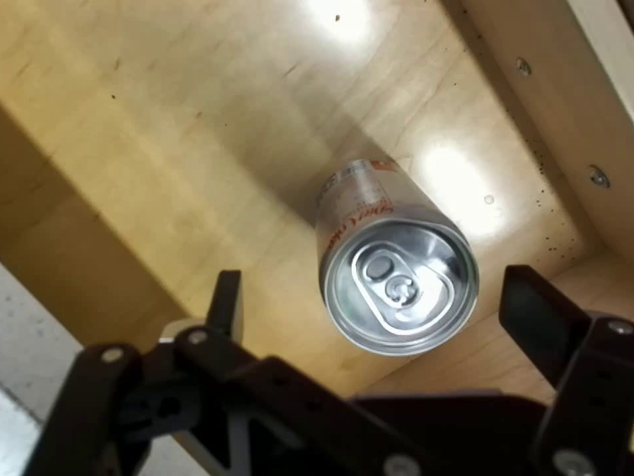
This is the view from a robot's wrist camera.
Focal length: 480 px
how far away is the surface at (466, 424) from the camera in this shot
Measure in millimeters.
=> The camera is 92 millimeters from the surface at (466, 424).
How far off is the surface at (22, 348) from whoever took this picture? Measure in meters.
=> It's roughly 0.132 meters from the lens.
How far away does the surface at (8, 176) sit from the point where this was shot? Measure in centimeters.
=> Somewhere near 26.3 centimeters.
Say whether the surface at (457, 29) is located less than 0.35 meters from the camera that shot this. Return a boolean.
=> true
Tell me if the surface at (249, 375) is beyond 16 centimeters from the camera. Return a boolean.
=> false
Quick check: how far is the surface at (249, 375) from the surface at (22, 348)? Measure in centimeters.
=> Around 8.1 centimeters, point to point.
